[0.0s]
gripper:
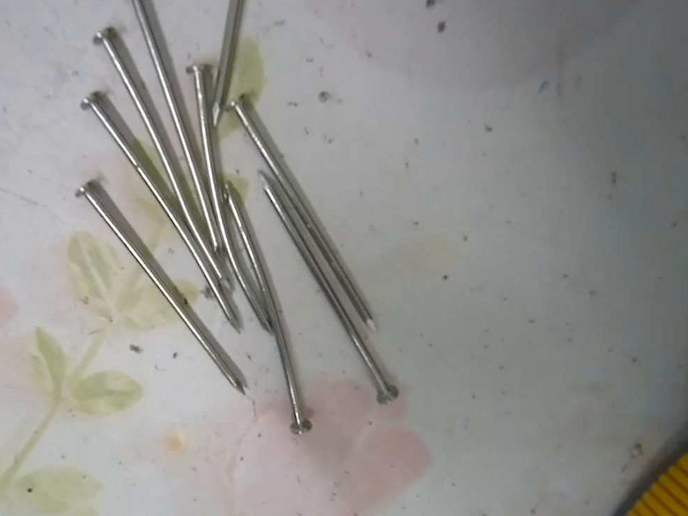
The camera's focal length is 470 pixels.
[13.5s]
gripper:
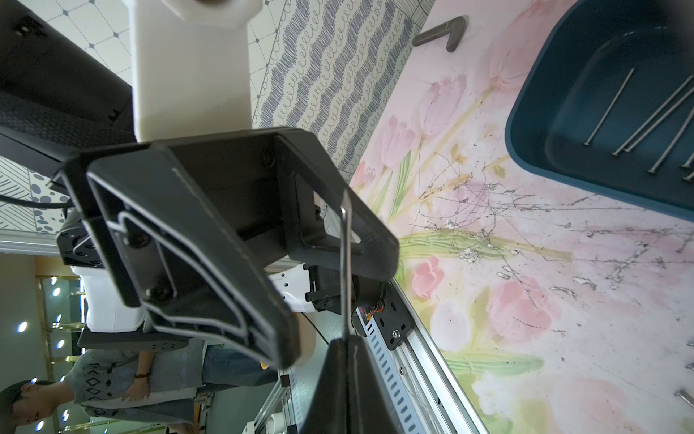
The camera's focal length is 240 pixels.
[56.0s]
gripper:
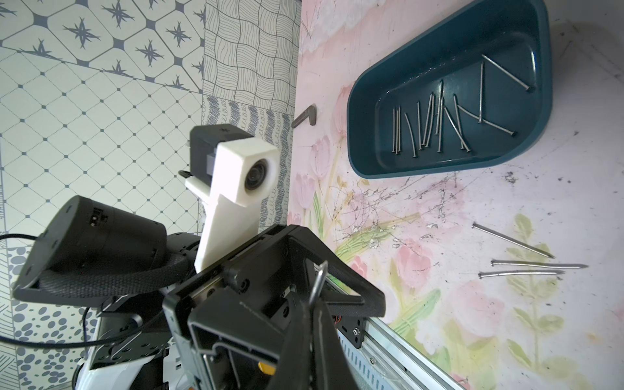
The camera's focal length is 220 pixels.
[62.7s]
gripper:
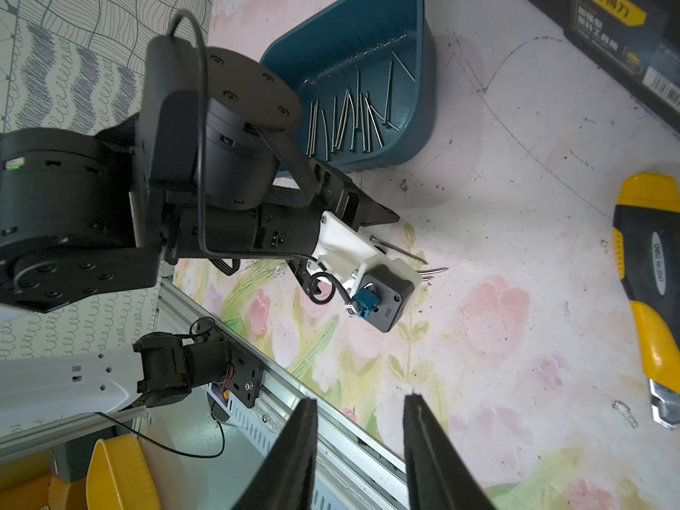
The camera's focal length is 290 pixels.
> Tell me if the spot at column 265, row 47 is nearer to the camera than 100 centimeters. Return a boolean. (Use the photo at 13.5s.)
true
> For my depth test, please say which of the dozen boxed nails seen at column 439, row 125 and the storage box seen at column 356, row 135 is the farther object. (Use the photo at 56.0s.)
the storage box
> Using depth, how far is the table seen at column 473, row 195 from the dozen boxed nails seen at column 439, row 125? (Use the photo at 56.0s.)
10.3 centimeters
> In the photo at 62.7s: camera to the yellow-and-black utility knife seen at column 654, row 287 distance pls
17.4 centimeters
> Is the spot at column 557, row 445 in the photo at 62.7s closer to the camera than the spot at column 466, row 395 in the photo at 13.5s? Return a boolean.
true
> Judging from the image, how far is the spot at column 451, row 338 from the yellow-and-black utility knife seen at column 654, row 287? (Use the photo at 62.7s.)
15.1 centimeters
